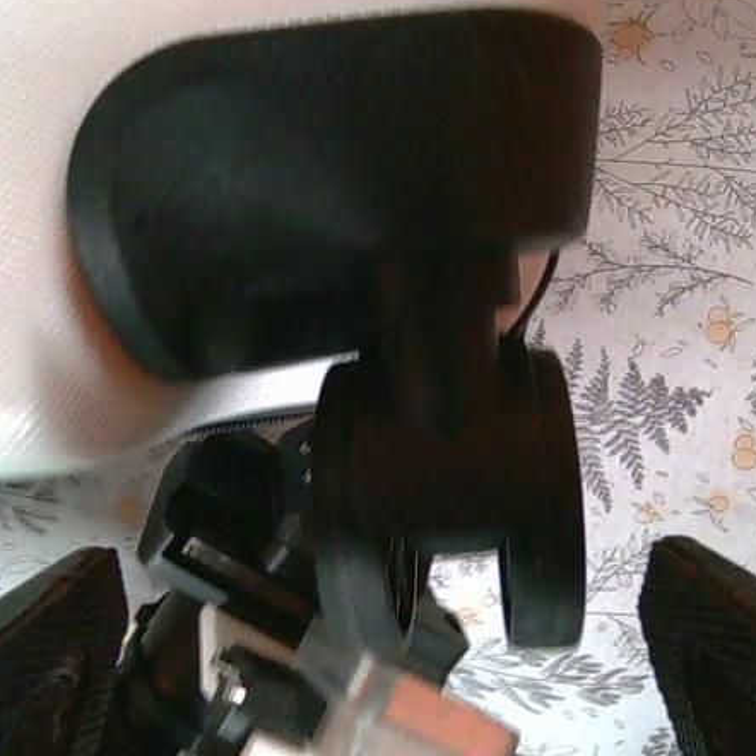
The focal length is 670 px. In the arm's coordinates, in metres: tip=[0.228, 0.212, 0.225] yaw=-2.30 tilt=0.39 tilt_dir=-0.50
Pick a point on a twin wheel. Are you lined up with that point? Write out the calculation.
Twin wheel: pixel (536, 500)
Spot straight below the gripper: (389, 547)
Gap right in the image ~ 0.022 m
Gap up in the image ~ 0.010 m
Image right, in the arm's axes = (cos(yaw), sin(yaw)) = (cos(-2.30), sin(-2.30)) = (-0.666, -0.746)
Image up, in the arm's axes = (-sin(yaw), cos(yaw)) = (0.746, -0.666)
Move = gap right * image right + gap up * image up = 0.022 * (-0.666, -0.746) + 0.010 * (0.746, -0.666) = (-0.007, -0.023) m
Goal = tip + move = (0.228, 0.212) + (-0.007, -0.023) = (0.221, 0.189) m
Distance to move = sqrt((-0.007)**2 + (-0.023)**2) = 0.024 m
Lined up (within 0.02 m)? 0.024 >= 0.02, so no
